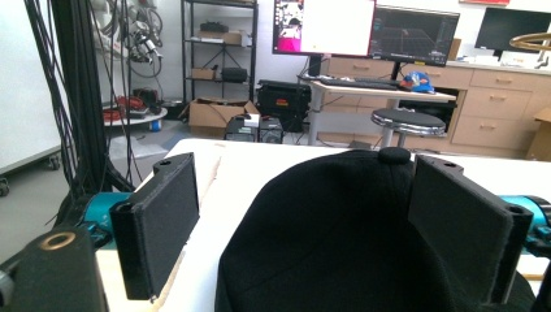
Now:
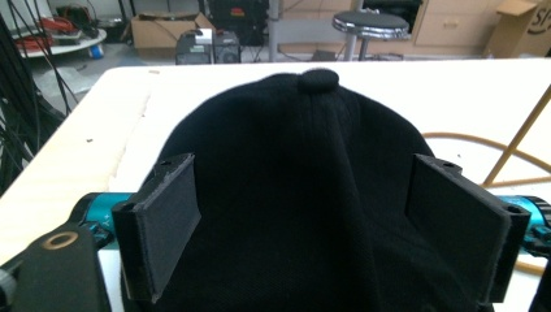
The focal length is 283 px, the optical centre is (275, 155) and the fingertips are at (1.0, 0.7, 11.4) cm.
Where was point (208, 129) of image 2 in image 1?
[302, 186]
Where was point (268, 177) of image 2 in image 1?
[349, 230]
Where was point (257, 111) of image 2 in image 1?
[344, 176]
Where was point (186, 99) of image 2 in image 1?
[250, 169]
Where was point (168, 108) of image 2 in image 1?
[235, 175]
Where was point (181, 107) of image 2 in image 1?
[246, 175]
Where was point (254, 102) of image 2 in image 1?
[342, 167]
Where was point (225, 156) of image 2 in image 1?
[314, 209]
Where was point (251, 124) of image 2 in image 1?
[338, 185]
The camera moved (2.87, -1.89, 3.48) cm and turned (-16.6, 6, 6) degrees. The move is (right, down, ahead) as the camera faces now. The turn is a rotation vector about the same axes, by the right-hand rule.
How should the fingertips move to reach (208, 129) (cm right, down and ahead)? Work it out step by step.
Same point in image 1: (302, 186)
Lens distortion: small
Corrected for the turn = (302, 186) rotated by (16.6, -6, -6) degrees = (271, 102)
Disparity in x = 271 - 208 = 63 px
Pixels from centre = 271 - 275 = -4 px
Depth = (focal length * move right - pixels from centre * move ahead) / disparity = (283 * 2.87 - (-4) * 3.48) / 63 = (812.21 - (-13.92)) / 63 = 826.13 / 63 = 13.1 cm
Right of the camera = (x - centre x) * depth / focal length = (208 - 275) * 13.1 / 283 = -3.1 cm
Down from the camera = (y - centre y) * depth / focal length = (129 - 155) * 13.1 / 283 = -1.2 cm
Offset = (right, down, depth) - fingertips = (-3.1, -1.2, 13.1) - (1.0, 0.7, 11.4) = (-4.1, -1.9, 1.7) cm
Would the fingertips close on that exact spot? no
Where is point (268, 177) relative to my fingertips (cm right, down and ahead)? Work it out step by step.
Same point in image 1: (349, 230)
Lens distortion: small
Corrected for the turn = (349, 230) rotated by (16.6, -6, -6) degrees = (319, 140)
Disparity in x = 319 - 268 = 51 px
Pixels from centre = 319 - 275 = 44 px
Depth = (focal length * move right - pixels from centre * move ahead) / disparity = (283 * 2.87 - 44 * 3.48) / 51 = (812.21 - 153.12) / 51 = 659.09 / 51 = 12.9 cm
Right of the camera = (x - centre x) * depth / focal length = (268 - 275) * 12.9 / 283 = -0.3 cm
Down from the camera = (y - centre y) * depth / focal length = (177 - 155) * 12.9 / 283 = 1.0 cm
Offset = (right, down, depth) - fingertips = (-0.3, 1.0, 12.9) - (1.0, 0.7, 11.4) = (-1.3, 0.3, 1.5) cm
Would the fingertips close on that exact spot? maybe
